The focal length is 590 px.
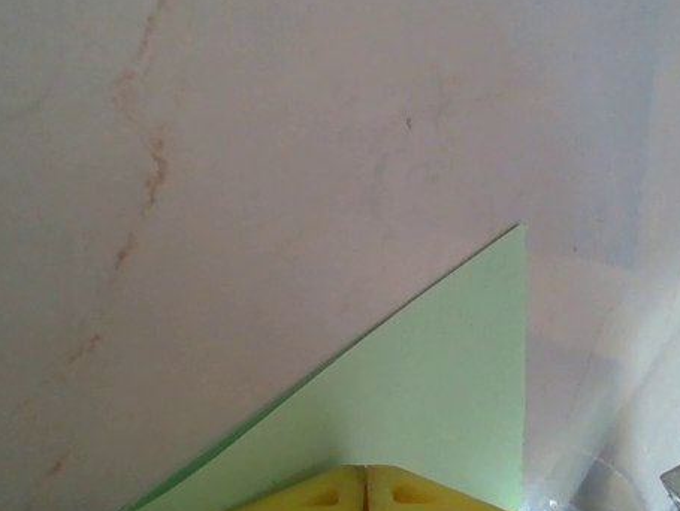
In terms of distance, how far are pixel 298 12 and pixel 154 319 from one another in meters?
0.039

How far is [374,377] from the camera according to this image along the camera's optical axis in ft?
0.314

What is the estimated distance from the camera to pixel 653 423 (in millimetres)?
292

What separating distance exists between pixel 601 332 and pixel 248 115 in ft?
0.526

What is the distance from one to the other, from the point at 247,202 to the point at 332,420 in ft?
0.126

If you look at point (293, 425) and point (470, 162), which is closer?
point (293, 425)

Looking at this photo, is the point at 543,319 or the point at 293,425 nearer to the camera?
the point at 293,425

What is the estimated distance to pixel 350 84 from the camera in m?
0.079

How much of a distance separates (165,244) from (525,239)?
0.090 m

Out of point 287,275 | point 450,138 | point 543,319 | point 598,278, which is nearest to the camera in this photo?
point 287,275

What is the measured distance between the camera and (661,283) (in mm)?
241

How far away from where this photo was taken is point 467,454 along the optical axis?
0.128 metres

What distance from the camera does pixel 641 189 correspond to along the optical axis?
19.1 cm

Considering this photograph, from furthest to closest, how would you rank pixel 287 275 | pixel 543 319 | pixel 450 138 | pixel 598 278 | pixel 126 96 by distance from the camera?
1. pixel 598 278
2. pixel 543 319
3. pixel 450 138
4. pixel 287 275
5. pixel 126 96

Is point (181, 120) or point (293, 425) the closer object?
point (181, 120)

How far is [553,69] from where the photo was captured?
0.125 meters

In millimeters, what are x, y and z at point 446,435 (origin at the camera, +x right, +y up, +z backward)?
(22, -37, -119)

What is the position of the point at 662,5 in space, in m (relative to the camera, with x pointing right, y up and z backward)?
(0.095, 0.073, -0.171)

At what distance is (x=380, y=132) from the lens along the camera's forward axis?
3.36 inches

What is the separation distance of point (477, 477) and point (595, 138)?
0.296ft

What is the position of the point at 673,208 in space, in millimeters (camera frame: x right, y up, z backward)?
(133, 19, -231)

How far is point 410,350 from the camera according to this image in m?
0.102
